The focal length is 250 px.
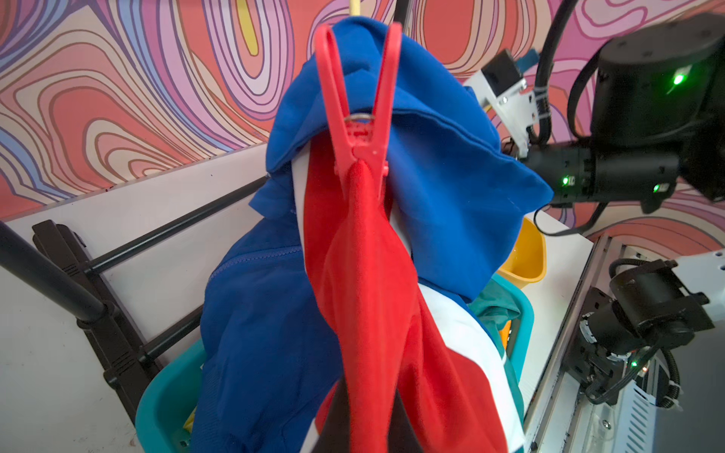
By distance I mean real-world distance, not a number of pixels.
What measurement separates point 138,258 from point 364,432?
0.484 meters

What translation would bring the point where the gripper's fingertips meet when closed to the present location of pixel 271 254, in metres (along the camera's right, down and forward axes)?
(-0.087, -0.023, 0.143)

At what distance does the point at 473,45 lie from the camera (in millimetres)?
662

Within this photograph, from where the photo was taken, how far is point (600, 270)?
532mm

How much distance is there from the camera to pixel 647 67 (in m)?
0.167

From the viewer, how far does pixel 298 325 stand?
7.43 inches

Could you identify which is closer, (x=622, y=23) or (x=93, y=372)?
(x=93, y=372)

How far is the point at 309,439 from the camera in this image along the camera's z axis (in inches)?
3.65

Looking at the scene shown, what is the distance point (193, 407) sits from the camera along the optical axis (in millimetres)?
232

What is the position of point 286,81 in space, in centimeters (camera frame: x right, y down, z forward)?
(-19.7, -33.9, 64.7)

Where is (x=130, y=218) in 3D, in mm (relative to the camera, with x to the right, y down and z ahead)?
(-406, -9, 440)

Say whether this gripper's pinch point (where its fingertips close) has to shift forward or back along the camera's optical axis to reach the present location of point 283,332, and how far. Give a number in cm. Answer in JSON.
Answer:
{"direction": "forward", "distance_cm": 9.1}

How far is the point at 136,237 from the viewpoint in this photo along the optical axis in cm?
41.7

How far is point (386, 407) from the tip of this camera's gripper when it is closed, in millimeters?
36

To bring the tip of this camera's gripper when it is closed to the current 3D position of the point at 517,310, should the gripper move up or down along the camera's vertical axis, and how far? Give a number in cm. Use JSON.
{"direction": "down", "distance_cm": 4.1}

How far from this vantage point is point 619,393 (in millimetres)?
368

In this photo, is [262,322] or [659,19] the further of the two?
[659,19]

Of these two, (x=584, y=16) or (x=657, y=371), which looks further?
(x=584, y=16)

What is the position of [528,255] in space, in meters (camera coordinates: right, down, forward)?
(0.312, 0.057, 0.483)

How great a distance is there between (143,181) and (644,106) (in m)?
0.715

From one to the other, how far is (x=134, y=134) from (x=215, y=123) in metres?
0.148

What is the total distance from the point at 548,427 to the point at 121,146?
818mm

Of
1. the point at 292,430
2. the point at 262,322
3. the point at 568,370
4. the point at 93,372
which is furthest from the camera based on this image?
the point at 568,370

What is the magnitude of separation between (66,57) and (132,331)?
404mm

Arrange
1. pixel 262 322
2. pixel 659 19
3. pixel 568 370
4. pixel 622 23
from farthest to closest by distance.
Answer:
pixel 622 23 > pixel 659 19 > pixel 568 370 > pixel 262 322

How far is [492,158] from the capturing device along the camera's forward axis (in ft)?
0.504

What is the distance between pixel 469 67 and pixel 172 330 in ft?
2.718
